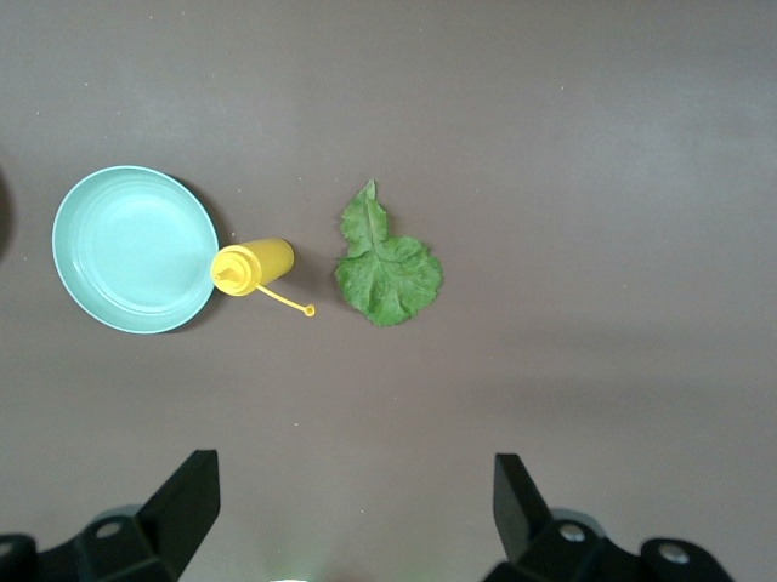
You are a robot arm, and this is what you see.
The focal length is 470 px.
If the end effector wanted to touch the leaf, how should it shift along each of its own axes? right: 13 millimetres, up: 31 millimetres, forward: 407 millimetres
